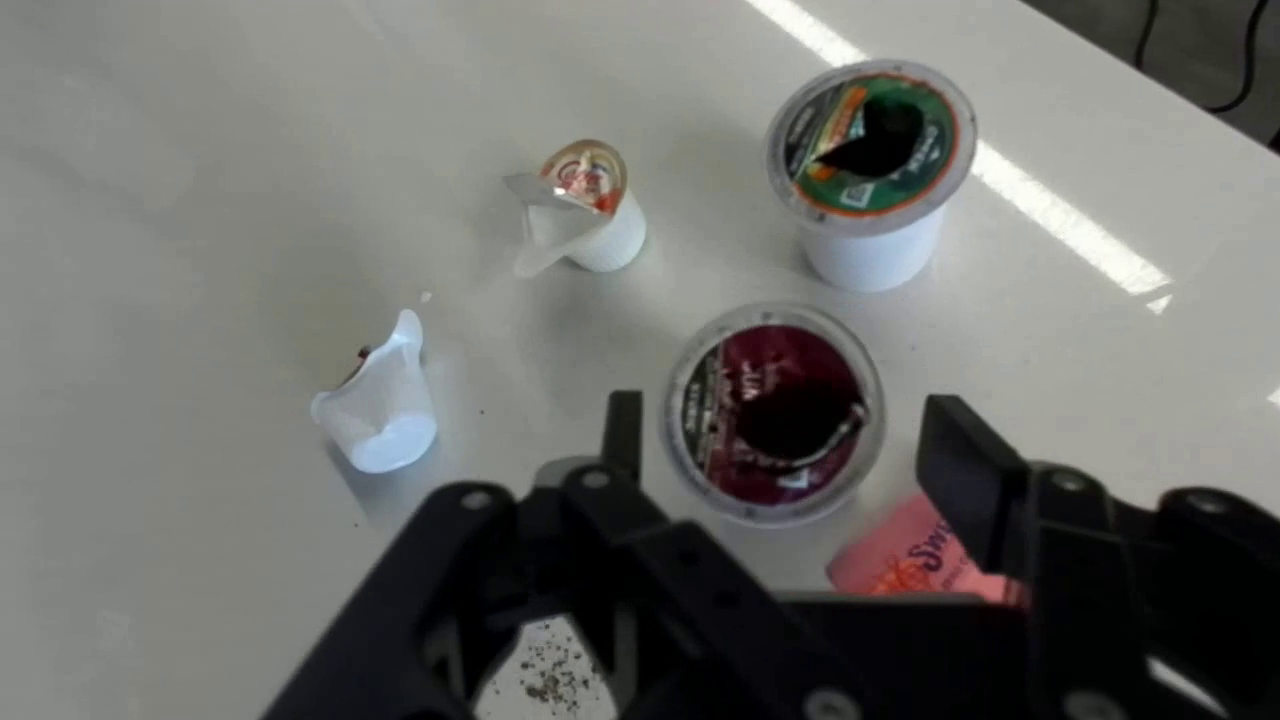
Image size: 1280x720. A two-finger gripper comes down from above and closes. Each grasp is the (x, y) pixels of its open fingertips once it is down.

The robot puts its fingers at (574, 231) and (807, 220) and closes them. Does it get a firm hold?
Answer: No

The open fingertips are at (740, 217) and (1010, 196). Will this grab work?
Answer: Yes

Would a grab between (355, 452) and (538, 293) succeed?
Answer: No

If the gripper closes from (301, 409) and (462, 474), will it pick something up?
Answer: Yes

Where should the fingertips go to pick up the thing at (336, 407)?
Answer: [[290, 489], [496, 340]]

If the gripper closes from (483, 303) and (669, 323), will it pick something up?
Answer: No

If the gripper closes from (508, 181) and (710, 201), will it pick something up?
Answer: Yes

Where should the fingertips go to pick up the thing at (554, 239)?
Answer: [[518, 226], [671, 235]]

